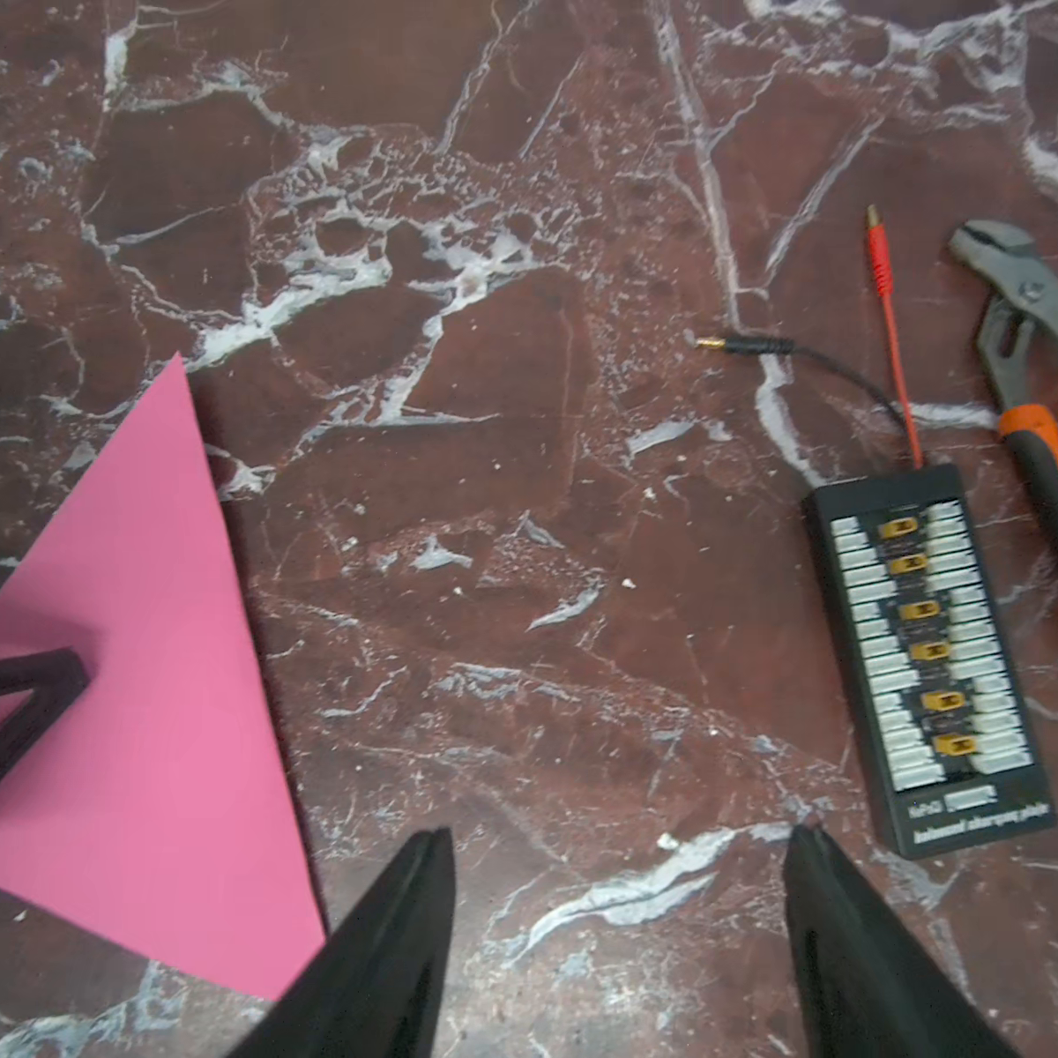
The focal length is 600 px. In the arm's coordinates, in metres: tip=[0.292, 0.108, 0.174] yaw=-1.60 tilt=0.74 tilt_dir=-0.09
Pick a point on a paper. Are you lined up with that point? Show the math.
Paper: at (139, 828)
Going straight down, the gripper lands at: (596, 761)
Gap right in the image ≈ -0.181 m
Gap up in the image ≈ -0.023 m
Image right, in the arm's axes = (cos(yaw), sin(yaw)) = (cos(-1.60), sin(-1.60)) = (-0.029, -1.000)
Image up, in the arm's axes = (-sin(yaw), cos(yaw)) = (1.000, -0.029)
Move = gap right × image right + gap up × image up = -0.181 × (-0.029, -1.000) + (-0.023) × (1.000, -0.029) = (-0.018, 0.182) m
Target = tip + move = (0.292, 0.108) + (-0.018, 0.182) = (0.274, 0.290) m
Distance to move = √((-0.018)² + 0.182²) = 0.183 m
Lined up (within 0.02 m)? 0.183 ≥ 0.02, so no
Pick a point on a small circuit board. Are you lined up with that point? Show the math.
Small circuit board: at (957, 777)
Going straight down, the gripper lands at: (596, 761)
Gap right in the image ≈ 0.146 m
Gap up in the image ≈ -0.004 m
Image right, in the arm's axes = (cos(yaw), sin(yaw)) = (cos(-1.60), sin(-1.60)) = (-0.029, -1.000)
Image up, in the arm's axes = (-sin(yaw), cos(yaw)) = (1.000, -0.029)
Move = gap right × image right + gap up × image up = 0.146 × (-0.029, -1.000) + (-0.004) × (1.000, -0.029) = (-0.008, -0.146) m
Target = tip + move = (0.292, 0.108) + (-0.008, -0.146) = (0.284, -0.038) m
Distance to move = √((-0.008)² + (-0.146)²) = 0.146 m
Lined up (within 0.02 m)? 0.146 ≥ 0.02, so no
